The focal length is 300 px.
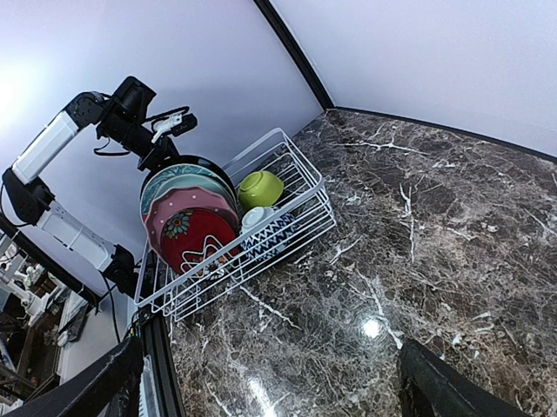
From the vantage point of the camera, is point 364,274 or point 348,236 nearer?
point 364,274

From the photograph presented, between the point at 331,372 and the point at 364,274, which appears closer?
the point at 331,372

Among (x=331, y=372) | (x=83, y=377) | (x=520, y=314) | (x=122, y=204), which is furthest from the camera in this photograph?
(x=122, y=204)

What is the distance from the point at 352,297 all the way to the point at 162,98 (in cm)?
69.1

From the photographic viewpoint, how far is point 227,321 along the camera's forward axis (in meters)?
0.50

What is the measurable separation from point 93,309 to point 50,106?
2.148 ft

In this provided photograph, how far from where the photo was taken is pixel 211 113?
81.9 cm

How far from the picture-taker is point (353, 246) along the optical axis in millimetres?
465

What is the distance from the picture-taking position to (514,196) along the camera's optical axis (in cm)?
33.4

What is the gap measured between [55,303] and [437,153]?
1550 millimetres

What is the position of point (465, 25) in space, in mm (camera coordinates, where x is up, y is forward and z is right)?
(288, 336, 306)

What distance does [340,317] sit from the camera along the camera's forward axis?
0.39 metres

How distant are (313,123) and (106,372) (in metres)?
0.87

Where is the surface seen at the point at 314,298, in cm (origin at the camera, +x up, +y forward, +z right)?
(-13.6, 43.5, 6.7)

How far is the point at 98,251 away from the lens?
59.6 cm

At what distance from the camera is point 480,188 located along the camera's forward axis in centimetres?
38.5

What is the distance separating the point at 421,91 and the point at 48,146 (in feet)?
2.50

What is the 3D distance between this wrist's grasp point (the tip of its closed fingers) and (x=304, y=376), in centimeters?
31.1

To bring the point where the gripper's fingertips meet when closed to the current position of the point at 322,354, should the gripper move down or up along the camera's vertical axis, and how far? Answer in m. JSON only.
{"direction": "down", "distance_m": 0.142}

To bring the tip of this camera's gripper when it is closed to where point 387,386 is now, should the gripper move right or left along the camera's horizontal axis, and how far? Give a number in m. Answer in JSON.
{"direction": "right", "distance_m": 0.134}

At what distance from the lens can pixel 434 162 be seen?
18.92 inches

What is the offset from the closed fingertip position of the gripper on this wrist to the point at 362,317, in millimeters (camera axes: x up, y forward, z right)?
(-93, 275, 123)

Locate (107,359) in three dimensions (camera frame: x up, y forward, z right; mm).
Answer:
(-45, 73, -49)

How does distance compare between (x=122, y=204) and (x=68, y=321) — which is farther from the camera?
(x=68, y=321)

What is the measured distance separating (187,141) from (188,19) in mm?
354

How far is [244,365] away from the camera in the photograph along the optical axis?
16.26 inches

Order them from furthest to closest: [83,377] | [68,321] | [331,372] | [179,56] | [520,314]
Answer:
[68,321] → [179,56] → [331,372] → [520,314] → [83,377]
